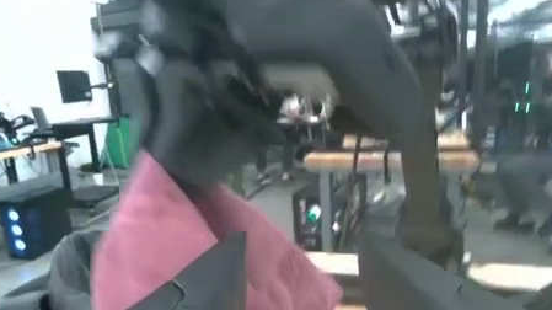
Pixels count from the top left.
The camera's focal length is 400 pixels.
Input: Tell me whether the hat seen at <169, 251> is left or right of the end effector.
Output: Left.
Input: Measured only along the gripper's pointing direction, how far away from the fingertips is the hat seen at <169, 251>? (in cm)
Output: 3.0 centimetres.
